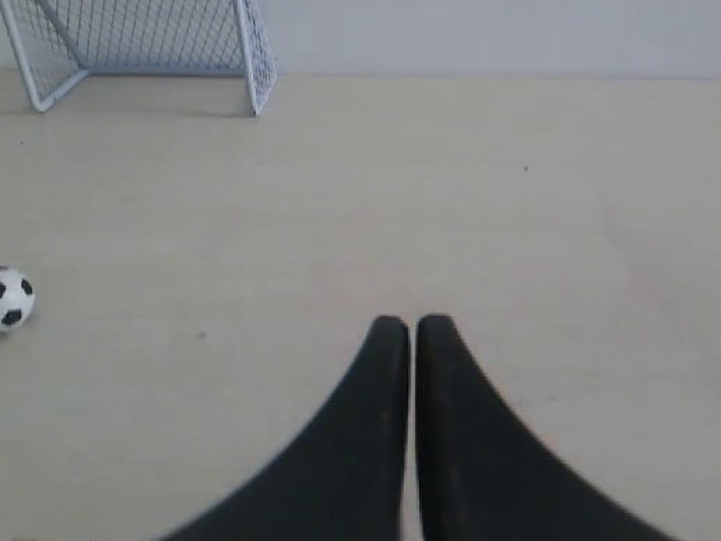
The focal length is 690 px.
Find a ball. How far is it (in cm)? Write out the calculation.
Pixel: (6, 292)
Opposite edges: (5, 267), (5, 332)
Size in pixels = 332 - 267 = 65 px
Physical size ≈ 3.5 cm
Distance from the camera = focal length * physical size / size in pixels = 690 * 3.5 / 65 = 37.2 cm
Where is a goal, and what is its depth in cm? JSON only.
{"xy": [80, 23], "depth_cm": 64.9}
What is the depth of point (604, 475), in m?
0.318
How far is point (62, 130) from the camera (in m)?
0.596
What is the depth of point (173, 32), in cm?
65.8
